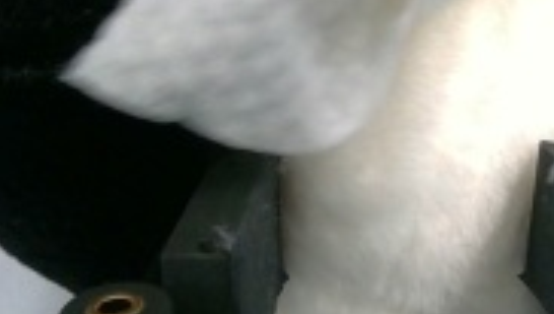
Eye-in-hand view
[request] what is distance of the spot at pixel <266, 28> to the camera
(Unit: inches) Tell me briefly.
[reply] The distance from the camera to the spot at pixel <266, 28> is 3.2 in.
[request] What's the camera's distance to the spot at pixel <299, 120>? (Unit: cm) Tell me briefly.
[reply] From the viewpoint of this photo, the spot at pixel <299, 120> is 8.9 cm away.
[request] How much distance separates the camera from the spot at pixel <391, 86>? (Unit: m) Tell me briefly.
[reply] The spot at pixel <391, 86> has a depth from the camera of 0.102 m.
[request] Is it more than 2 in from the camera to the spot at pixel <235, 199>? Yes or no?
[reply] yes
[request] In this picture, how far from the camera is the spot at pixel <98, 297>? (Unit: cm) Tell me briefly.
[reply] From the lens, the spot at pixel <98, 297> is about 6.8 cm away.
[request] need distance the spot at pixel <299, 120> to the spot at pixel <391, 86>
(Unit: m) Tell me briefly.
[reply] Going straight from the spot at pixel <299, 120> to the spot at pixel <391, 86> covers 0.021 m.
